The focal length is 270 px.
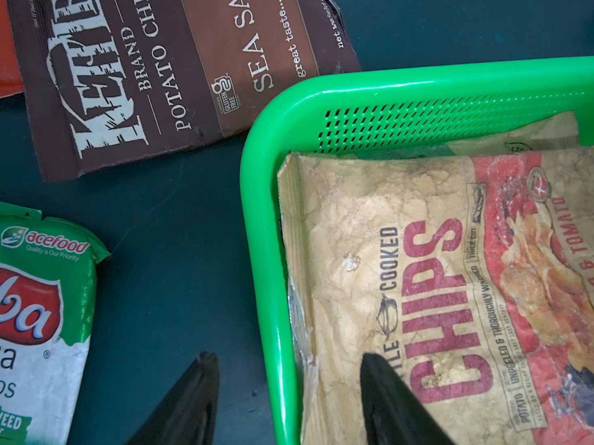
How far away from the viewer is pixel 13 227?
0.192m

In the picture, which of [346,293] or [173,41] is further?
[173,41]

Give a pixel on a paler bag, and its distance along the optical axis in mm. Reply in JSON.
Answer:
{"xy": [516, 134], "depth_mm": 267}

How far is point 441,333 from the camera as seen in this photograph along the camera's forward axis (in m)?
0.182

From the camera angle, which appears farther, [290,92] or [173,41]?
[173,41]

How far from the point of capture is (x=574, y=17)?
356 mm

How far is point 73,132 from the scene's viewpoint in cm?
21.4

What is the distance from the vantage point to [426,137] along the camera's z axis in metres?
0.254

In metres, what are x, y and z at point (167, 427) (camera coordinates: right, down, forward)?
(-0.031, 0.045, 0.065)

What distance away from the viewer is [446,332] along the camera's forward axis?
0.183m

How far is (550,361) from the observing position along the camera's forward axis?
18.4 cm

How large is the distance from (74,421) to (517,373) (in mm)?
322

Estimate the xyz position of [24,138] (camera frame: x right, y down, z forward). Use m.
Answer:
(-0.233, -0.067, 0.225)

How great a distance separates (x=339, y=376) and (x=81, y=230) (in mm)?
213

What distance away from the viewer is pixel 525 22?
13.38 inches

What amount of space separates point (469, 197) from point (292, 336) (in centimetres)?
15.3

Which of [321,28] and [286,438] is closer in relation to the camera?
[286,438]

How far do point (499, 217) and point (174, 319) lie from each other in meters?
0.267
